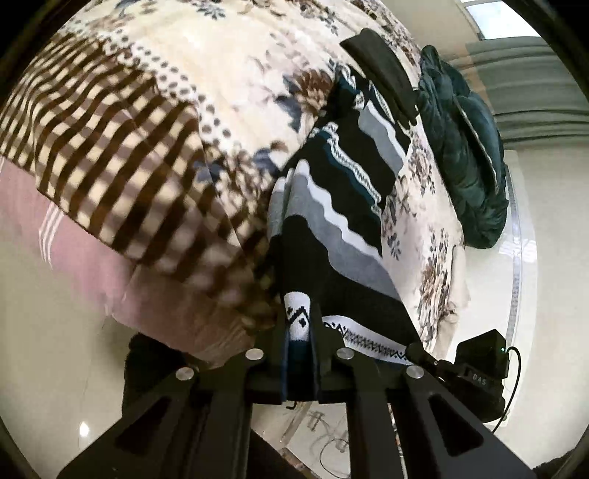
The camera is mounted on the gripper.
Which is nearer in depth, point (326, 381) or the bed at pixel (228, 70)? Reply in plain English.

From the camera's viewpoint, the closer of point (326, 381) and the bed at pixel (228, 70) is point (326, 381).

Estimate, in the real 3D scene, the distance from the bed at pixel (228, 70) to point (116, 188). [centimetres] Reply in plain English.

The bed at pixel (228, 70) and point (116, 188) sit about 20.5 centimeters from each other.

Where along the depth axis is point (108, 177), counting from the camera in centimetres? Reply in plain English.

The distance from the camera to point (108, 177) is 14.4 centimeters.

What is the depth value of point (281, 398) in centimetres? Reply in plain English.

Looking through the camera, point (281, 398) is about 6.3 centimeters away.

what's the real distance point (332, 162) to point (281, 398)
[centimetres] Reply in plain English.

Point (332, 162) and point (281, 398) sit about 29.1 centimeters from each other.

How much depth separates point (332, 162) from point (313, 410) in centimetres? Reply in plain English.

Relative to point (332, 162), point (313, 410) is further back by 57.7 centimeters.

Point (468, 282): less than 48 centimeters from camera? (Y/N)

N

I want to know how far point (116, 188) is from the camera. [centimetres] Reply in plain English.

Along the camera's viewing axis, point (116, 188) is 15.0 centimeters out.

